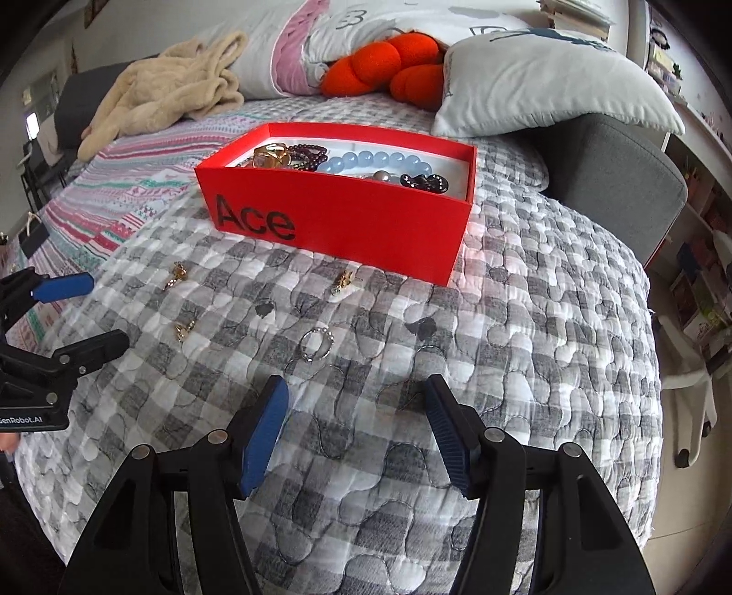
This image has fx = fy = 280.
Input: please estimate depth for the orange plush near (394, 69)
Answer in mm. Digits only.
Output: 492
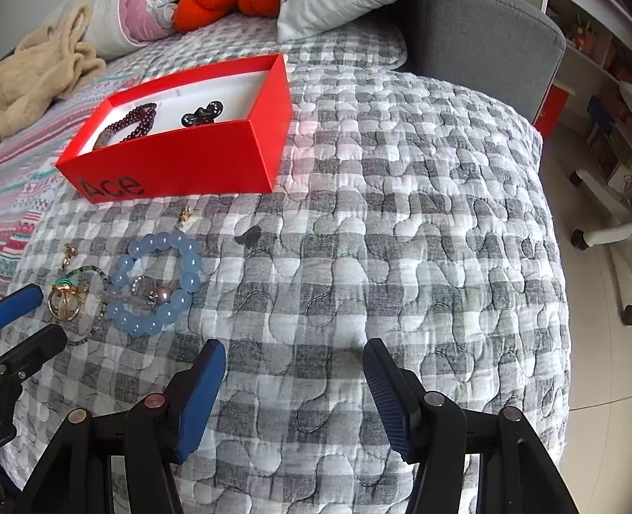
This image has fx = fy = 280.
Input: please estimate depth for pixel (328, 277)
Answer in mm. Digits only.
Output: 145
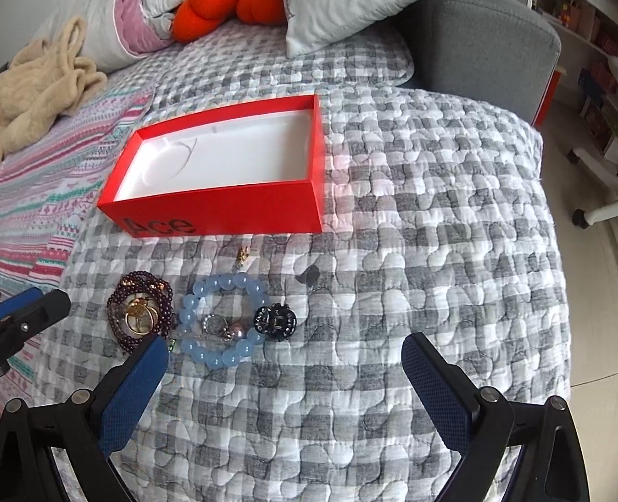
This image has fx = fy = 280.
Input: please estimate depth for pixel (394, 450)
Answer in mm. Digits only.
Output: 131
